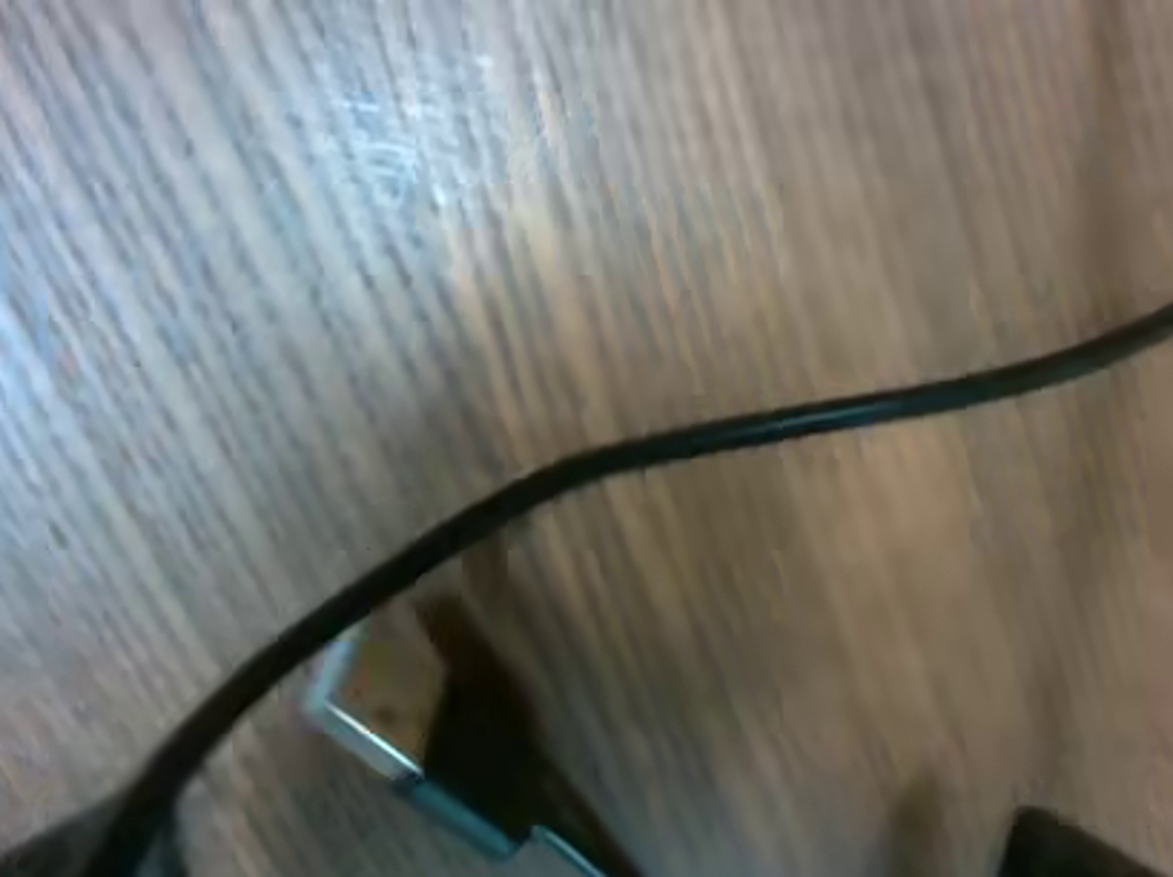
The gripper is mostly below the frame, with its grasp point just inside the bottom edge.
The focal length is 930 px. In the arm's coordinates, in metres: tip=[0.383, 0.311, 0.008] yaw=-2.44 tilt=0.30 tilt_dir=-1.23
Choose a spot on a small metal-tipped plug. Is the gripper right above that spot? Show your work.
Small metal-tipped plug: at (394, 729)
Where the gripper would land: (576, 770)
Error right in the image ≈ -0.020 m
Error up in the image ≈ 0.012 m
Image right, in the arm's axes = (cos(yaw), sin(yaw)) = (cos(-2.44), sin(-2.44)) = (-0.764, -0.645)
Image up, in the arm's axes = (-sin(yaw), cos(yaw)) = (0.645, -0.764)
Move = error right · image right + error up · image up = -0.020 · (-0.764, -0.645) + 0.012 · (0.645, -0.764) = (0.023, 0.004) m
New position = tip + move = (0.383, 0.311) + (0.023, 0.004) = (0.406, 0.315) m
Length of the move = √(0.023² + 0.004²) = 0.023 m
Lined up (within 0.02 m)? 0.023 ≥ 0.02, so no
